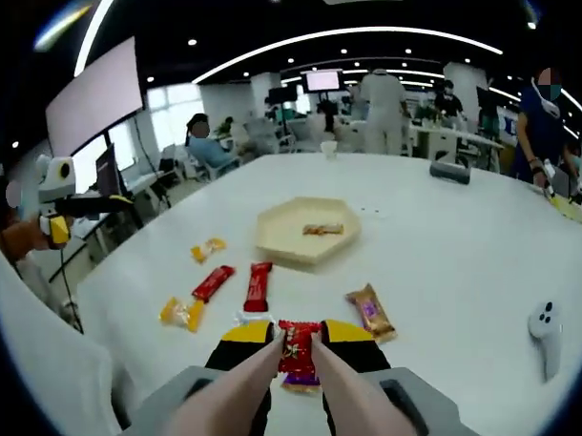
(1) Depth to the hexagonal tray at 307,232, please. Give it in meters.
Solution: 0.397 meters
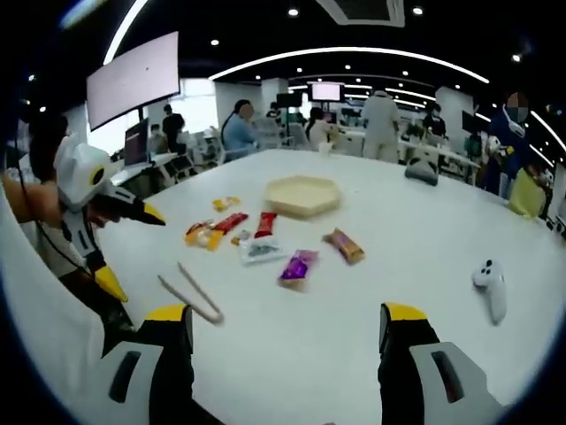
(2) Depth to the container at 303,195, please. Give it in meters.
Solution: 0.526 meters
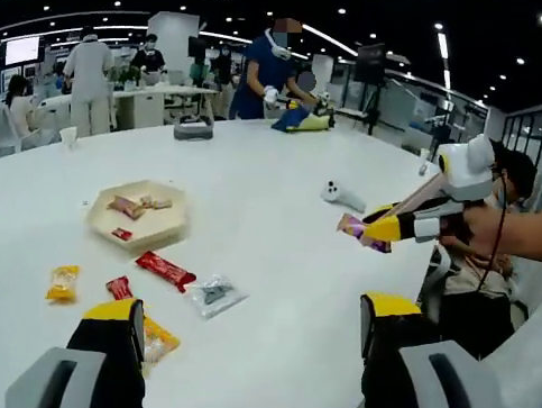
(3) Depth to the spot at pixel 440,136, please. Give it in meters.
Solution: 4.079 meters
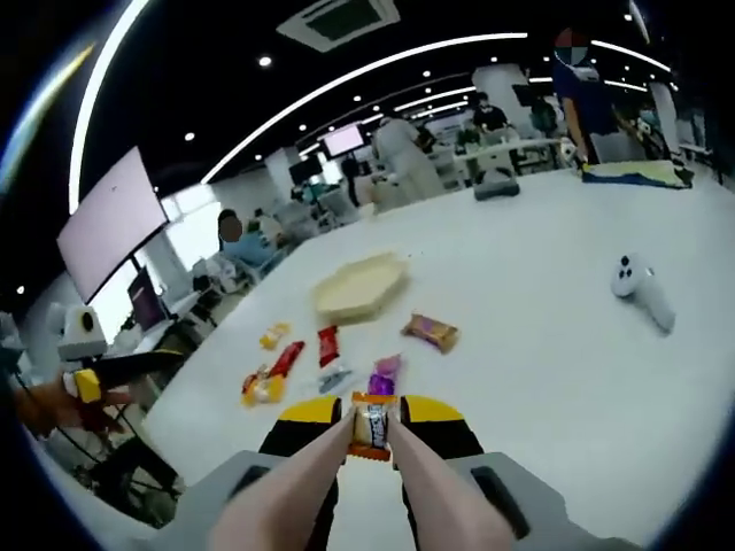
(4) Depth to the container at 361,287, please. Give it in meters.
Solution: 0.527 meters
